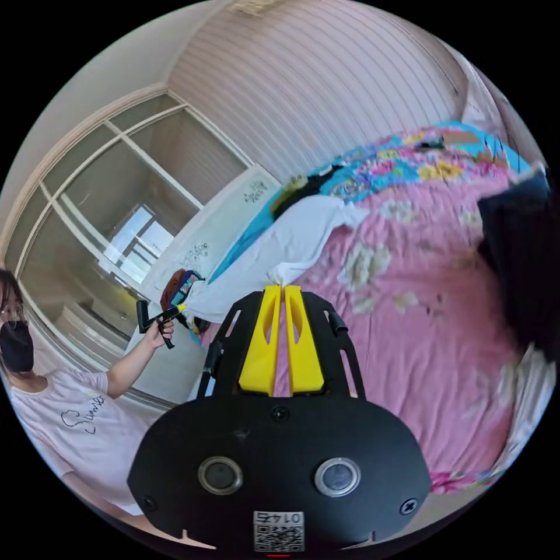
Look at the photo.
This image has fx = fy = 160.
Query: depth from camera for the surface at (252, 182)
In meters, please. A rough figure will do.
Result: 1.96 meters
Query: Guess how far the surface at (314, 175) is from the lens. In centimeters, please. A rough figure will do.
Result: 140 centimeters
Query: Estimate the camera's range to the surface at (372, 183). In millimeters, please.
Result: 761 millimeters
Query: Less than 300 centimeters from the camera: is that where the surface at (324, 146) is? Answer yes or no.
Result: yes
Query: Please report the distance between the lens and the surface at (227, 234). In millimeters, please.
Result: 1741 millimeters
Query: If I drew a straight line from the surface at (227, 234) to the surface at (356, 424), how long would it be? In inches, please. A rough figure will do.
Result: 75 inches
